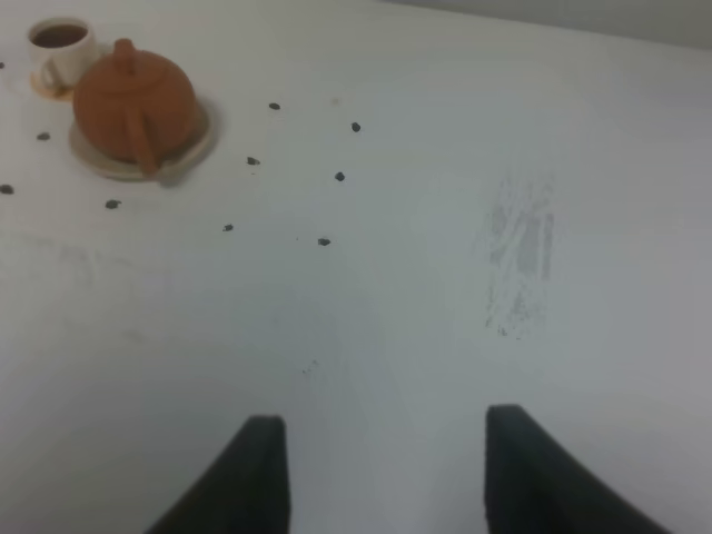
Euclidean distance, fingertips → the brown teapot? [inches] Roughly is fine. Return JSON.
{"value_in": 16}
